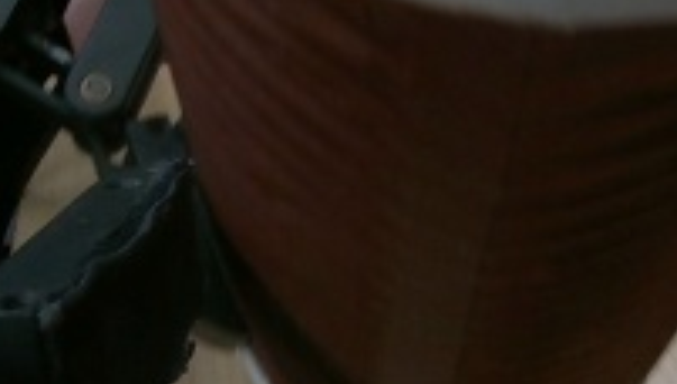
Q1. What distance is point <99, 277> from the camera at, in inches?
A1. approximately 2.8 inches

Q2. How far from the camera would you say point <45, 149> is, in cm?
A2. approximately 40.1 centimeters

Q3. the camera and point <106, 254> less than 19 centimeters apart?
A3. yep

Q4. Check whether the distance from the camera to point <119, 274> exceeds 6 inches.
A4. nope

